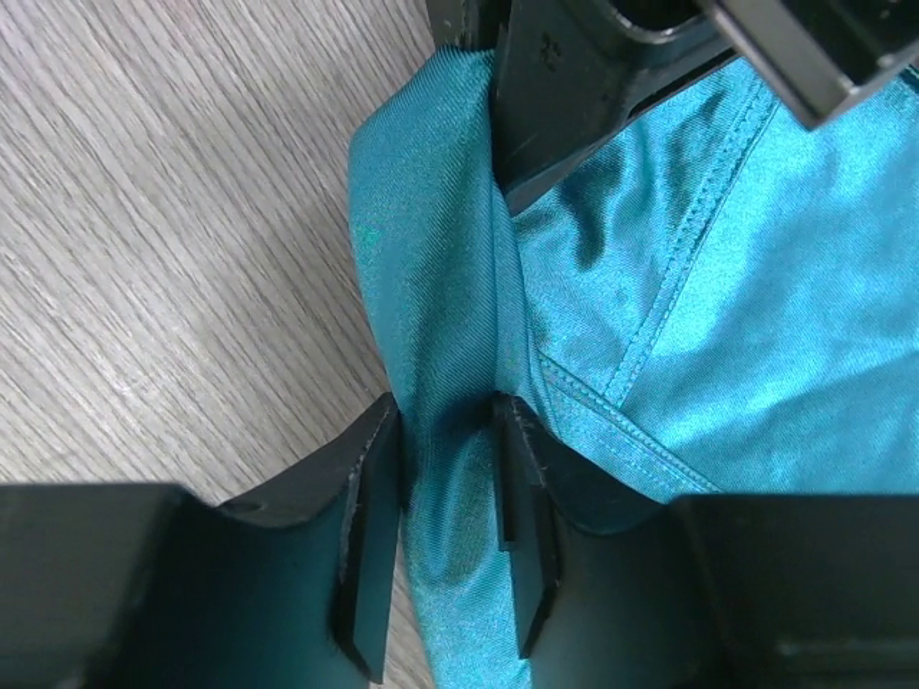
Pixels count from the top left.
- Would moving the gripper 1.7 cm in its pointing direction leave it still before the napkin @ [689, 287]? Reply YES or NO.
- YES
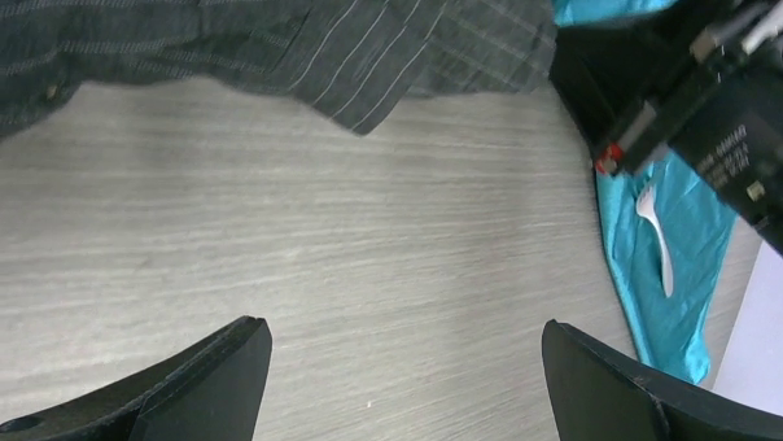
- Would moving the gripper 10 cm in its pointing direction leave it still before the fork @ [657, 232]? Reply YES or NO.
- YES
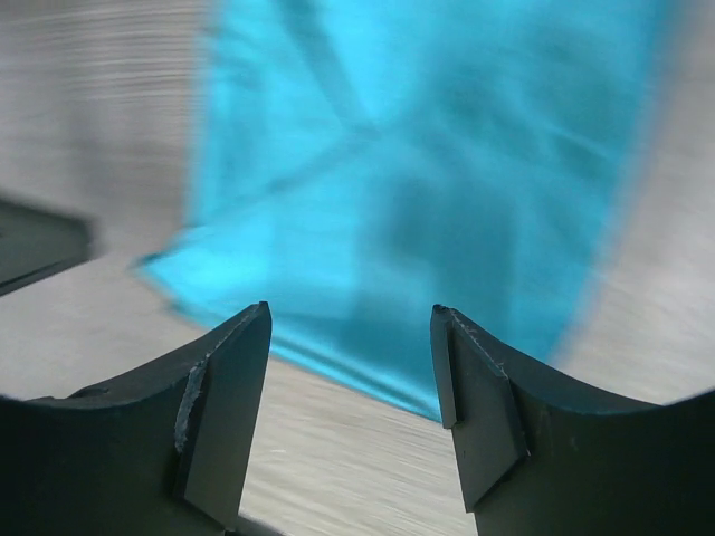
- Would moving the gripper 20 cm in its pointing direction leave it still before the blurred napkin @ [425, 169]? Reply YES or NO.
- NO
